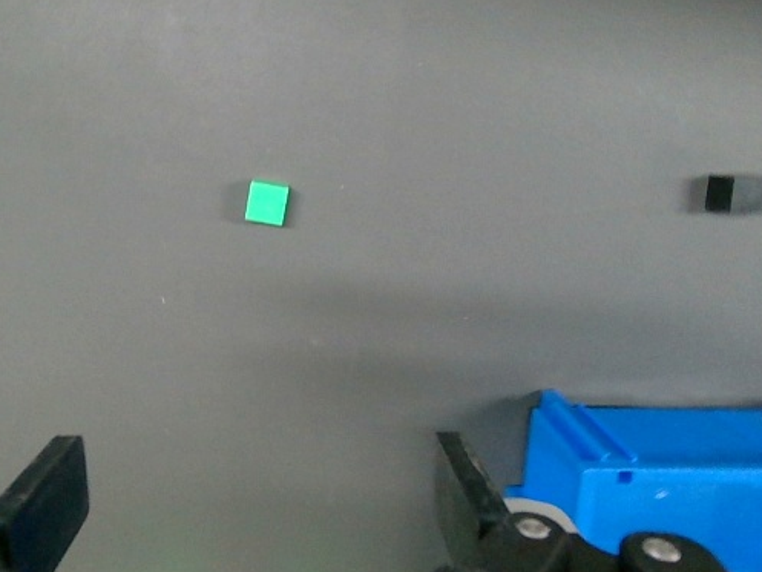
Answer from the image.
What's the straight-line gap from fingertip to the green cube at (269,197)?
About 42.4 centimeters straight-line.
